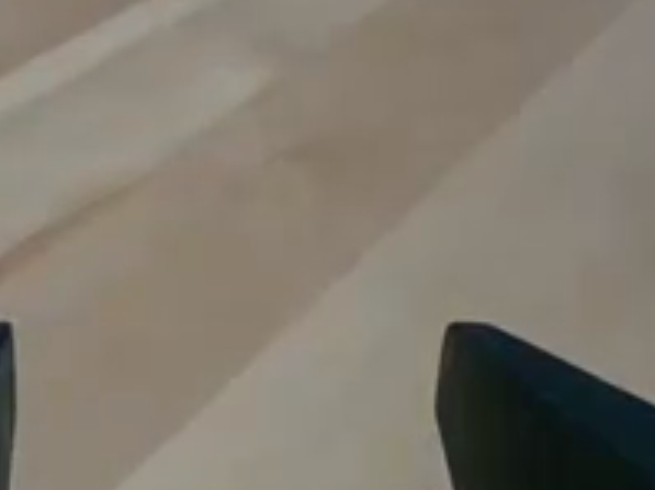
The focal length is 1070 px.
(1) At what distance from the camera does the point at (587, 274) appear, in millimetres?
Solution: About 254 mm from the camera.
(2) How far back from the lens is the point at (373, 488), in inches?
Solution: Close to 7.8 in.
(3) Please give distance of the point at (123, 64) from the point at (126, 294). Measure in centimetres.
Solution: The distance is about 8.0 cm.
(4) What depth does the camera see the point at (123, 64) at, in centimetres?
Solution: Looks like 27.0 cm.
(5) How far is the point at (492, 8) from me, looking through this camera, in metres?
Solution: 0.328 m or so.
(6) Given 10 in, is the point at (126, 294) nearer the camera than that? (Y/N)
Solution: Y
